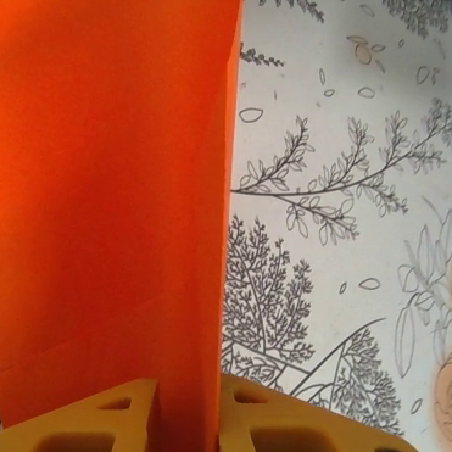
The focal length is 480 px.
Is the arm lined up on the orange paper @ column 73, row 67, give or take 30 mm? -> no
I want to know how far the orange paper @ column 73, row 67 is from the camera. Give it in millimeters. Reply in plain English. -> In camera coordinates, the orange paper @ column 73, row 67 has a depth of 98 mm.
